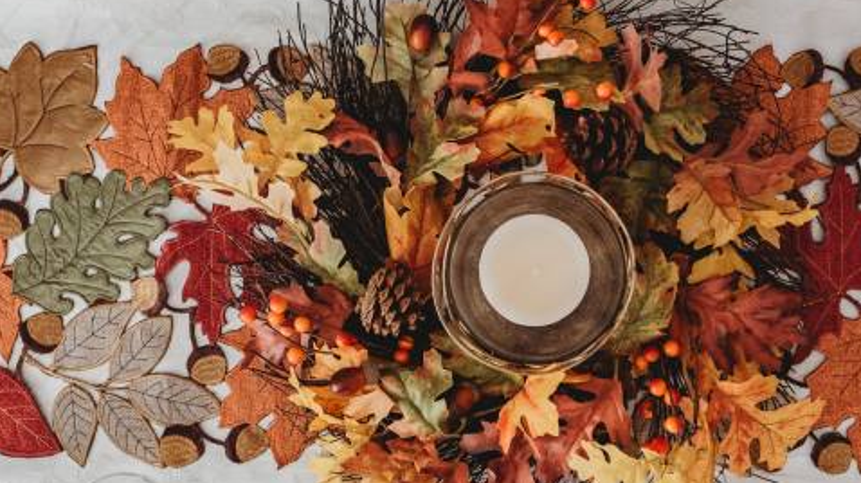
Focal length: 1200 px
- how wide would u say the lit white candle is
- 2.7 inches.
- camera to the lit white candle distance pls
- 28.8 inches.
